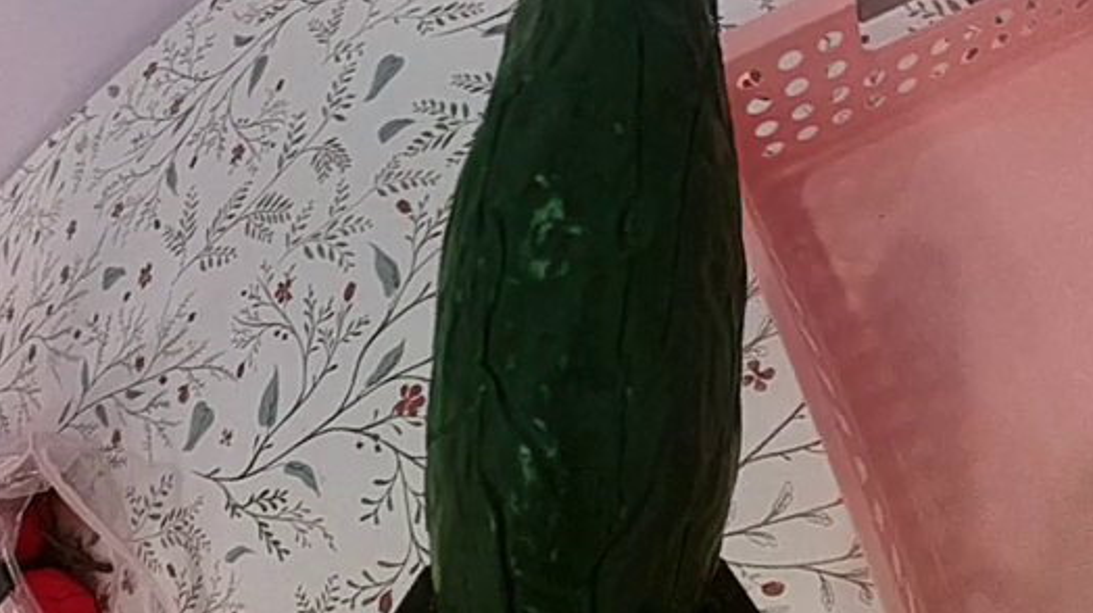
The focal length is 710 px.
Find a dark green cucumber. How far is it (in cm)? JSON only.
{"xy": [587, 418], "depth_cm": 6.6}
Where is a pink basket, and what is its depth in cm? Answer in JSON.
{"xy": [989, 194], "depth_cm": 23.6}
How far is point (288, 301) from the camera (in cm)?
35.7
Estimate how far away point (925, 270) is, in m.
0.238
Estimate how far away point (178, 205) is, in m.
0.427
